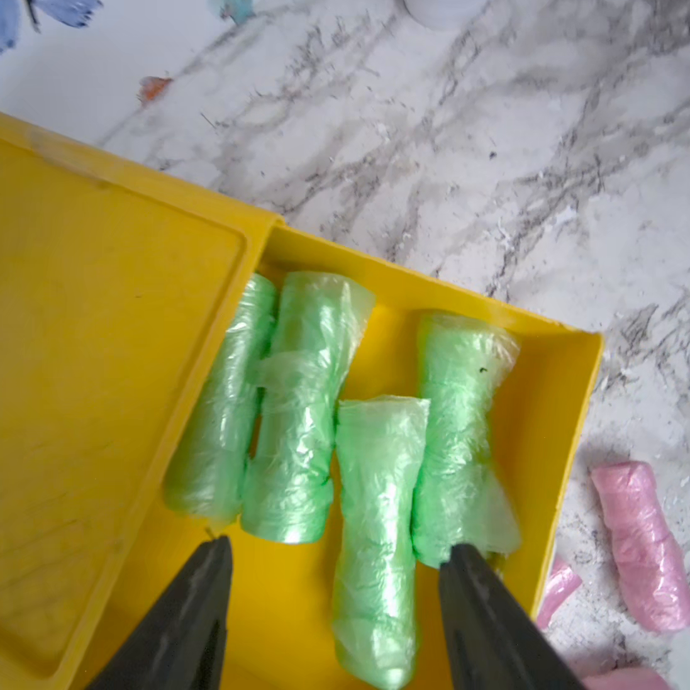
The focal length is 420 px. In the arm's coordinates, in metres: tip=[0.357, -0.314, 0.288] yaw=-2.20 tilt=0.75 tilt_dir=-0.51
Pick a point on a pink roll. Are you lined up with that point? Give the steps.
Pink roll: at (654, 586)
Where the gripper would land if it went straight down: (355, 507)
Error right in the image ≈ 0.193 m
Error up in the image ≈ -0.064 m
Image right, in the arm's axes = (cos(yaw), sin(yaw)) = (cos(-2.20), sin(-2.20)) = (-0.589, -0.808)
Image up, in the arm's axes = (-sin(yaw), cos(yaw)) = (0.808, -0.589)
Move = error right · image right + error up · image up = 0.193 · (-0.589, -0.808) + (-0.064) · (0.808, -0.589) = (-0.165, -0.118) m
Target = tip + move = (0.357, -0.314) + (-0.165, -0.118) = (0.192, -0.432) m
Distance to move = √((-0.165)² + (-0.118)²) = 0.203 m
Lined up (within 0.02 m)? 0.203 ≥ 0.02, so no
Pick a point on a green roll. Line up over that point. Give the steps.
Green roll: at (327, 306)
Where the gripper would land if it went straight down: (355, 507)
Error right in the image ≈ -0.009 m
Error up in the image ≈ 0.077 m
Image right, in the arm's axes = (cos(yaw), sin(yaw)) = (cos(-2.20), sin(-2.20)) = (-0.589, -0.808)
Image up, in the arm's axes = (-sin(yaw), cos(yaw)) = (0.808, -0.589)
Move = error right · image right + error up · image up = -0.009 · (-0.589, -0.808) + 0.077 · (0.808, -0.589) = (0.068, -0.038) m
Target = tip + move = (0.357, -0.314) + (0.068, -0.038) = (0.425, -0.352) m
Distance to move = √(0.068² + (-0.038)²) = 0.078 m
Already lined up (within 0.02 m)? 0.078 ≥ 0.02, so no
